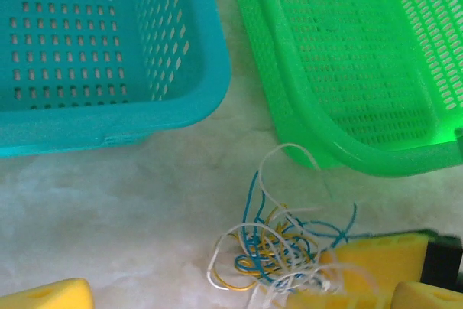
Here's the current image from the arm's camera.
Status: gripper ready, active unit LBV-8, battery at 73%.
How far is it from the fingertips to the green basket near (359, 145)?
11.6 cm
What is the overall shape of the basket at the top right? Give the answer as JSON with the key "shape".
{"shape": "rectangular with rounded corners"}
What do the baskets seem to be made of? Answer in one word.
Plastic
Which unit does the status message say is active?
Unit LBV-8
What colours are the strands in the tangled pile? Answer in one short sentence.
The strands are white, blue and yellow.
